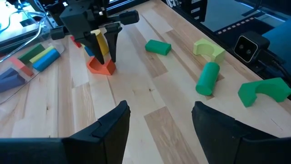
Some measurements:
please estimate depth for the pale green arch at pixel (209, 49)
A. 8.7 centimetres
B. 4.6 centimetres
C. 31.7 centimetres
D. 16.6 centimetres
C. 31.7 centimetres
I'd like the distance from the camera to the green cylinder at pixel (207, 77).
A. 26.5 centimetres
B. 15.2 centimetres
A. 26.5 centimetres
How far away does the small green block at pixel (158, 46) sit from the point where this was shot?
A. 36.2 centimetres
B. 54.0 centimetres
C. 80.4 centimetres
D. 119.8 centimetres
A. 36.2 centimetres
